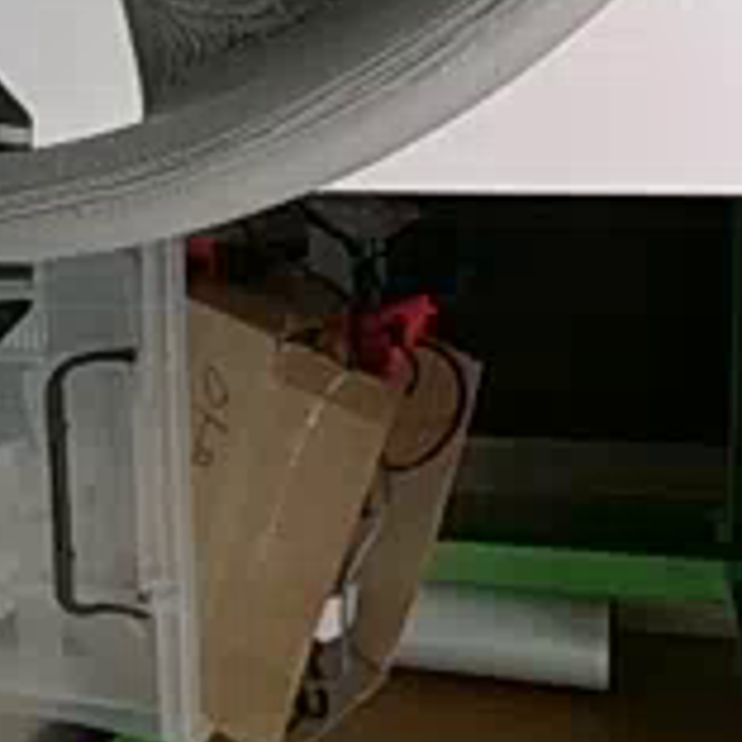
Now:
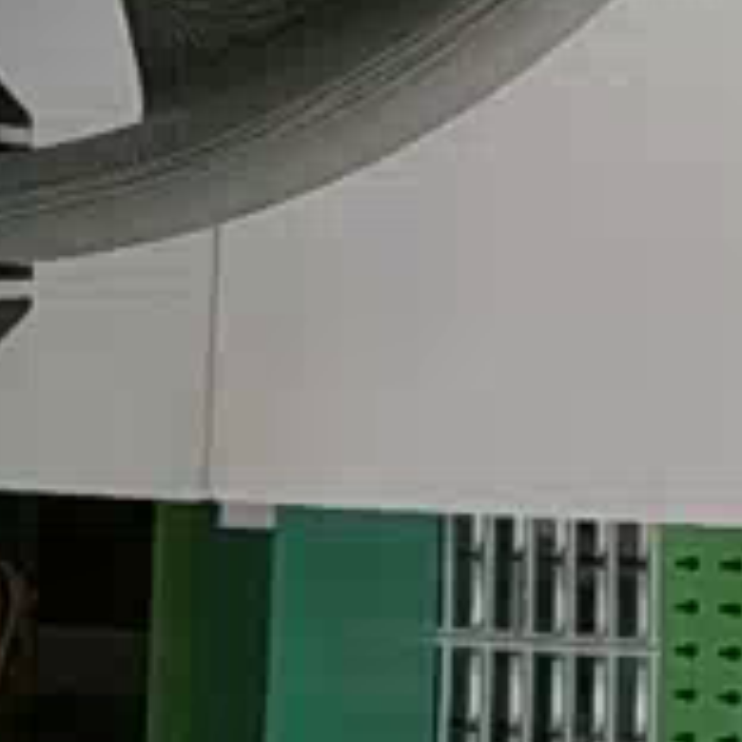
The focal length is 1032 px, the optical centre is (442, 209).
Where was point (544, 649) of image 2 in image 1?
out of view
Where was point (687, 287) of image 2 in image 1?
out of view
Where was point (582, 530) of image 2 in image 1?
out of view
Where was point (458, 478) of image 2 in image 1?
out of view
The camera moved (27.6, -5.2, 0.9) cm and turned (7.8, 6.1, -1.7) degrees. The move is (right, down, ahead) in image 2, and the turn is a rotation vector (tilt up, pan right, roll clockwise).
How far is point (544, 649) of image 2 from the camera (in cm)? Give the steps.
Match in image 1: out of view, so can't triangulate
Estimated depth ≈ 101.1 cm
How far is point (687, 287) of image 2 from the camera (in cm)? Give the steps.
Match in image 1: out of view, so can't triangulate
Estimated depth ≈ 35.4 cm
